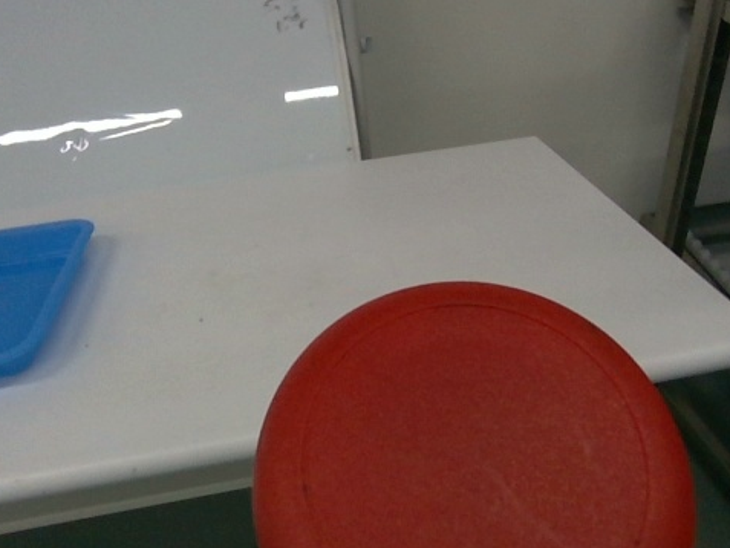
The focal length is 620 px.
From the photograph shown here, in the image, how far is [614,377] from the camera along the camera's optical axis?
6.8 centimetres

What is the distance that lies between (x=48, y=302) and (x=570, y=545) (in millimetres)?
578

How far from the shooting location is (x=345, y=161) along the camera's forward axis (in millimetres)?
860

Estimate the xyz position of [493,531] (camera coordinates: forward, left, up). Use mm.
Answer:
(64, -14, -27)

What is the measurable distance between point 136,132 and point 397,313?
85.6cm

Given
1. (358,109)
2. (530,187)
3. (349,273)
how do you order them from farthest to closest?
(358,109)
(530,187)
(349,273)

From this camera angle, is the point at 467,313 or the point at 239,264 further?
the point at 239,264

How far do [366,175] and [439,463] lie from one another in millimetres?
768

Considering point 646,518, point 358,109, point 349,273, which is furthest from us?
point 358,109

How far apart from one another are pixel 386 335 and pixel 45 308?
552 millimetres

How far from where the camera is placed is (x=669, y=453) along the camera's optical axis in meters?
0.07

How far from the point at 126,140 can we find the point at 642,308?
68.1cm

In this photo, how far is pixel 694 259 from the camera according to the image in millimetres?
1308

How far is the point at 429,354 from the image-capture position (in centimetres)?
7.0

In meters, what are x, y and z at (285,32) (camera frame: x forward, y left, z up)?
(0.848, 0.108, 0.329)

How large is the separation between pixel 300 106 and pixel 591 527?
2.790ft

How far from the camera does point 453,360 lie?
0.07m

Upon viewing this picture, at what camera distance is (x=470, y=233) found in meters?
0.67

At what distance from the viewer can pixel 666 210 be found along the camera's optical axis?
120.6 centimetres

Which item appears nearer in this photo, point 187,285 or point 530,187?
point 187,285

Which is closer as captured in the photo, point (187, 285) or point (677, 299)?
point (677, 299)

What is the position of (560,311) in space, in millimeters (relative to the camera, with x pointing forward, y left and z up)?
(71, -23, -4)

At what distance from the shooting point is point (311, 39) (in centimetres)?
85.3
